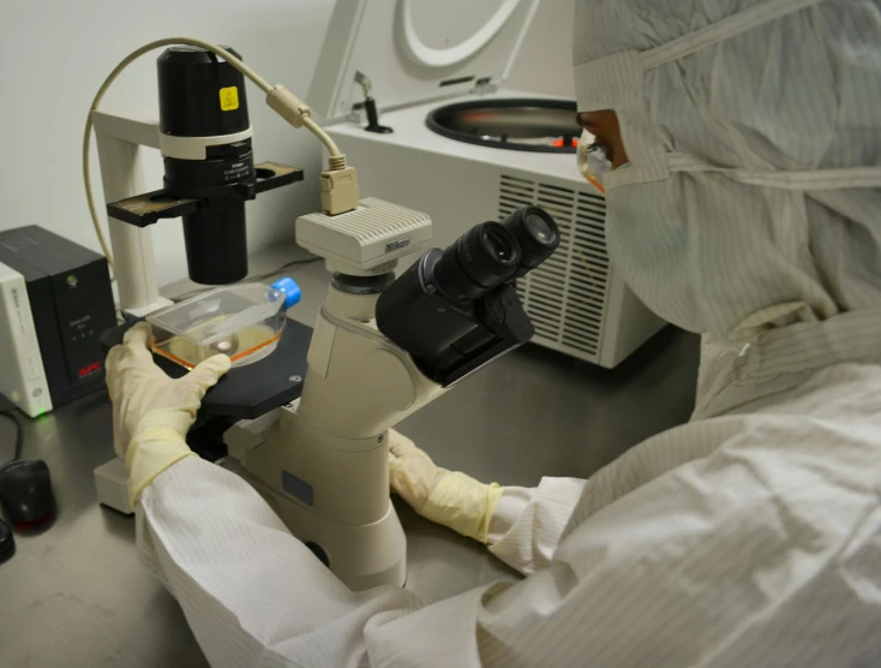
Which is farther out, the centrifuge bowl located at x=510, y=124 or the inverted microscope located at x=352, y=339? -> centrifuge bowl
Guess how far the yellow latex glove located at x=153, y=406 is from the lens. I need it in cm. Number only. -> 94.5
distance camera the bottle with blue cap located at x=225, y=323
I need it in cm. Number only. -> 109.9
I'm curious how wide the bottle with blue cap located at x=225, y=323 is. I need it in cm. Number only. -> 8.7
